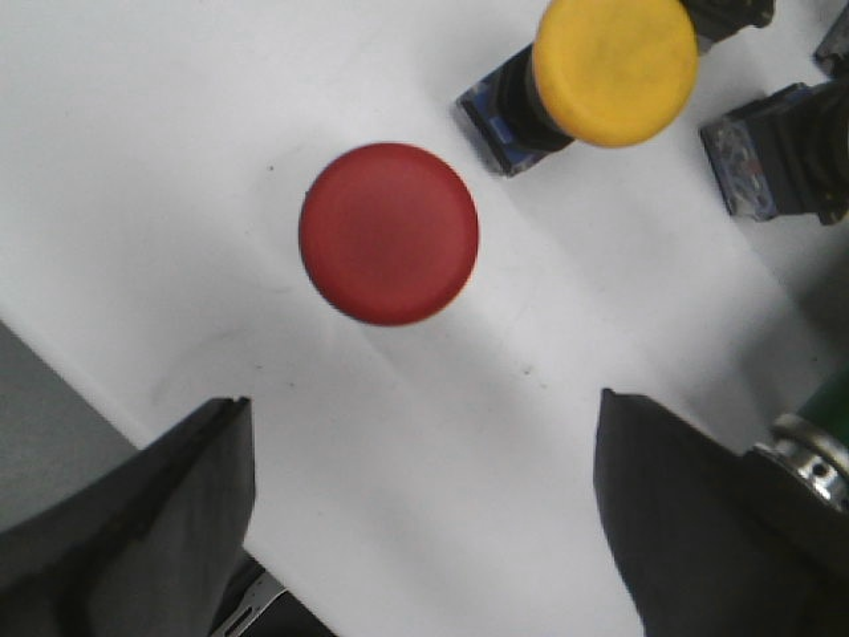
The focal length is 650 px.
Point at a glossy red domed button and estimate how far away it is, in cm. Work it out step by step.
Location: (388, 215)
Endpoints: (389, 143), (389, 324)
Size in pixels = 324 - 143 = 181 px
Physical size ≈ 3.8 cm
Depth = focal length · physical size / size in pixels = 650 · 3.8 / 181 = 13.6 cm
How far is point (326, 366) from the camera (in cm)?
21.1
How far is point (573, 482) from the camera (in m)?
0.230
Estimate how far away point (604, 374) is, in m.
0.229
